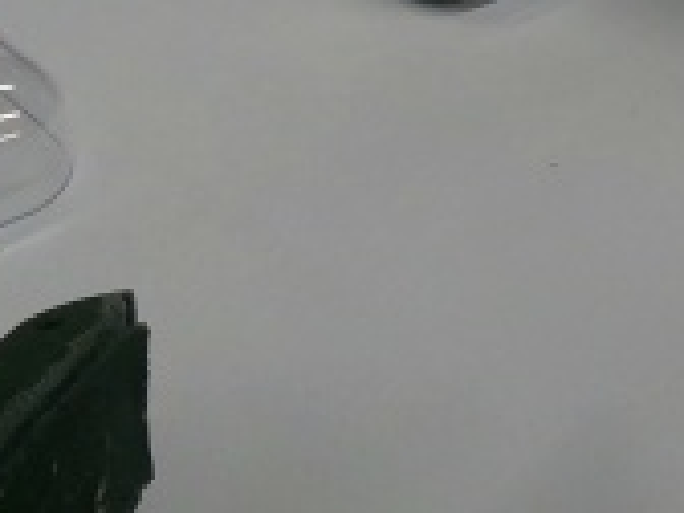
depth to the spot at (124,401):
0.09 meters
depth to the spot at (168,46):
0.28 meters
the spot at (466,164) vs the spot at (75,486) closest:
the spot at (75,486)
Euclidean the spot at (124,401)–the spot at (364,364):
0.11 meters
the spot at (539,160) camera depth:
0.26 meters
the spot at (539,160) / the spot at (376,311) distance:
0.08 meters
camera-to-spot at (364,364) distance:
0.20 meters
